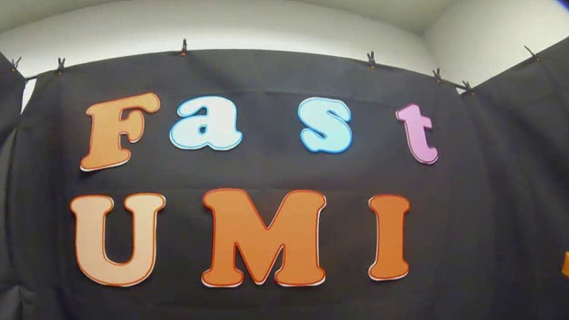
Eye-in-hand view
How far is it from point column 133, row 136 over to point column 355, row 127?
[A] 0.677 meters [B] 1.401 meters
A
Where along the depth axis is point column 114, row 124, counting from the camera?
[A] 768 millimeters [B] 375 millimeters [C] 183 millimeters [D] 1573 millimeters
A
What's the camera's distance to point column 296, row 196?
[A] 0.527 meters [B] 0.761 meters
B
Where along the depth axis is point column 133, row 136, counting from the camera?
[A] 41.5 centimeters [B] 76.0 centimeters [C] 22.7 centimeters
B
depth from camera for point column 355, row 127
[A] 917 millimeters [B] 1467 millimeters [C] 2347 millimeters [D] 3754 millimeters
A
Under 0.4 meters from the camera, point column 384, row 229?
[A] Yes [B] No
B
